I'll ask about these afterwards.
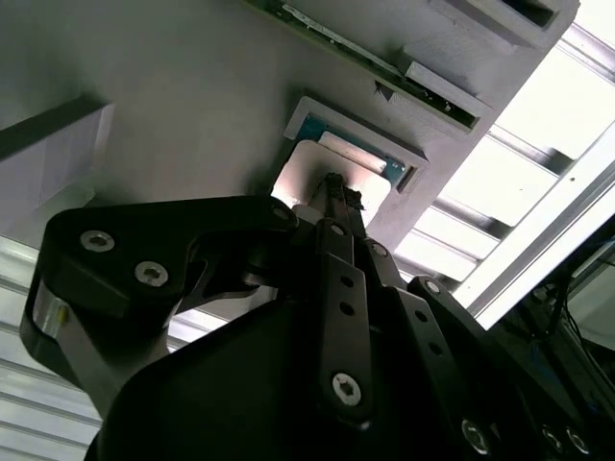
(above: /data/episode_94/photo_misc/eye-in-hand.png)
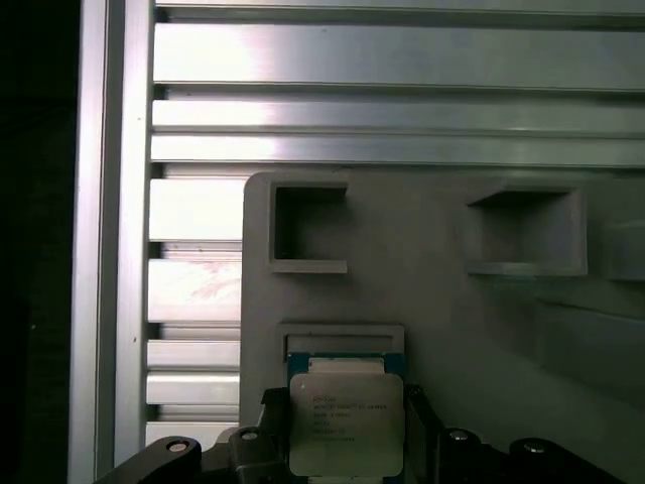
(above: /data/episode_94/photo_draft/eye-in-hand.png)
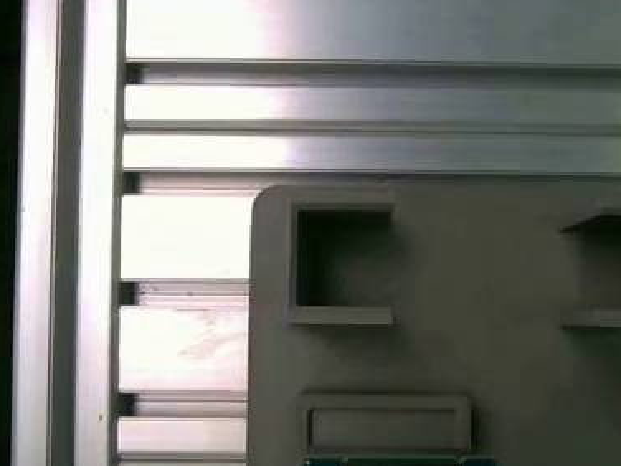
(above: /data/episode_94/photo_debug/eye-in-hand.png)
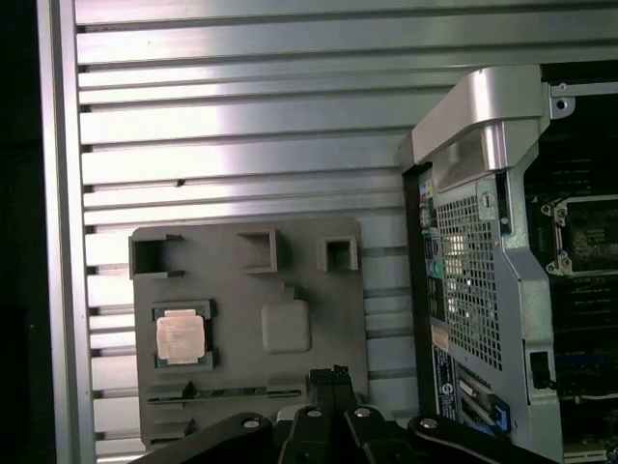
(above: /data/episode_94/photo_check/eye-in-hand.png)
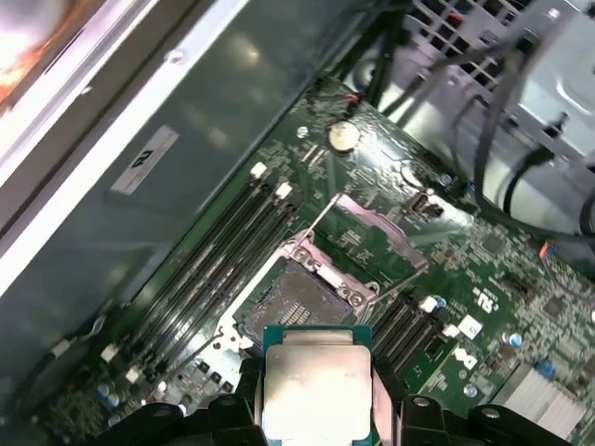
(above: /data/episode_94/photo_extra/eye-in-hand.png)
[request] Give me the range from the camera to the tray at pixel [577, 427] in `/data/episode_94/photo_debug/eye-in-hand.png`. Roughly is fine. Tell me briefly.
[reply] About 0.22 meters from the camera.
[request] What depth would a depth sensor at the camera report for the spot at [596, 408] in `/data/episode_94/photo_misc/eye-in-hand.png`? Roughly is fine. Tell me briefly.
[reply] The camera is 0.80 meters from the spot at [596, 408] in `/data/episode_94/photo_misc/eye-in-hand.png`.
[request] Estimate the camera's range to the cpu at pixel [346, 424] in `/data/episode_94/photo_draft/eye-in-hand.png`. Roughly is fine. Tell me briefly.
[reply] About 0.15 meters from the camera.
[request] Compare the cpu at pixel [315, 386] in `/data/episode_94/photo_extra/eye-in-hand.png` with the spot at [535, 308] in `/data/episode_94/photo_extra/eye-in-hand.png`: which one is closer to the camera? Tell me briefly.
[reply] the cpu at pixel [315, 386] in `/data/episode_94/photo_extra/eye-in-hand.png`
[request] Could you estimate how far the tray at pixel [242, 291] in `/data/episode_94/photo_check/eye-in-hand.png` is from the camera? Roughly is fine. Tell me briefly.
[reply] Estimated at 0.37 meters.
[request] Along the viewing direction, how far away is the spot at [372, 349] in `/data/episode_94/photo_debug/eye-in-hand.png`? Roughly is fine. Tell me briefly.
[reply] The depth is 0.22 meters.
